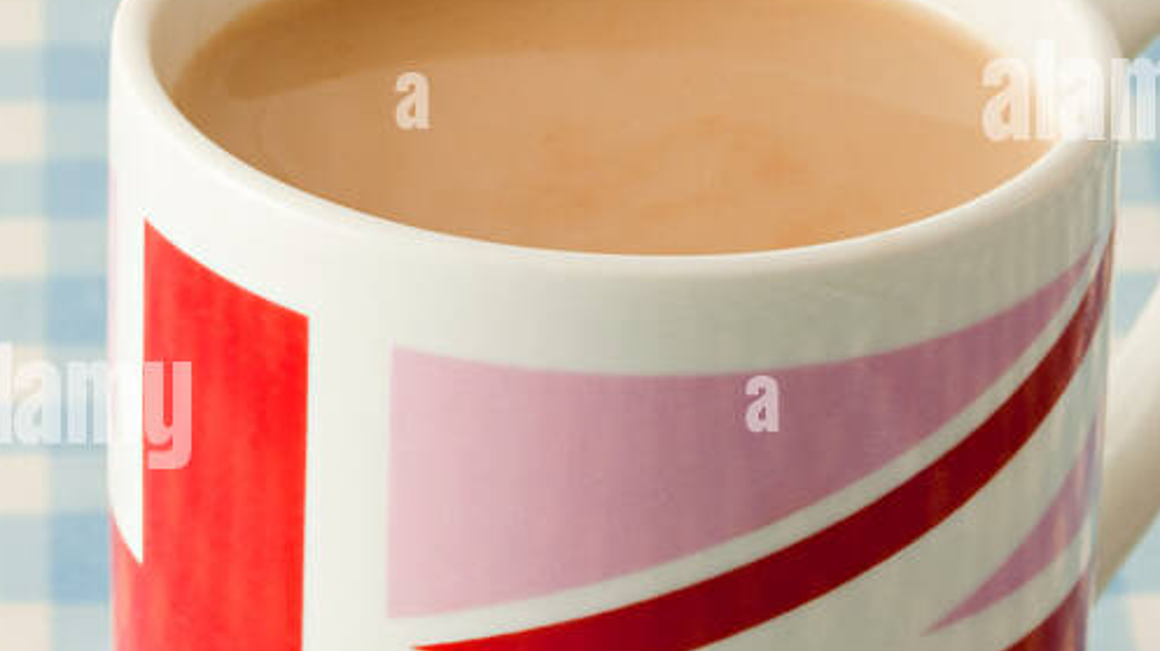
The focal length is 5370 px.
Along the camera's viewing axis, the mug located at (643, 617) is 15.9 in out.
The estimated depth of the mug rim from the camera is 15.5 in.
Measured point to point, the mug located at (643, 617) and the mug rim located at (554, 255) are 1.2 in apart.
The surface at (783, 551) is at a depth of 15.9 in.
